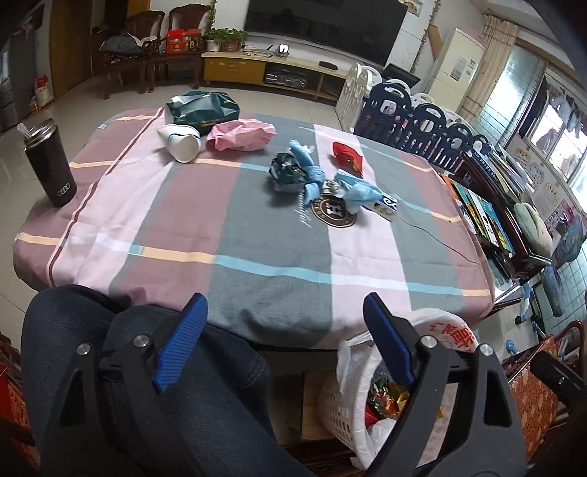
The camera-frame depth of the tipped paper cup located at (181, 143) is 34.1 cm.
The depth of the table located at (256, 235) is 30.9 cm.
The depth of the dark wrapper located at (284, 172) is 33.7 cm.
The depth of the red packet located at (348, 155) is 43.9 cm.
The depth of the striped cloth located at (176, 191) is 32.7 cm.
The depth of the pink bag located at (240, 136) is 38.5 cm.
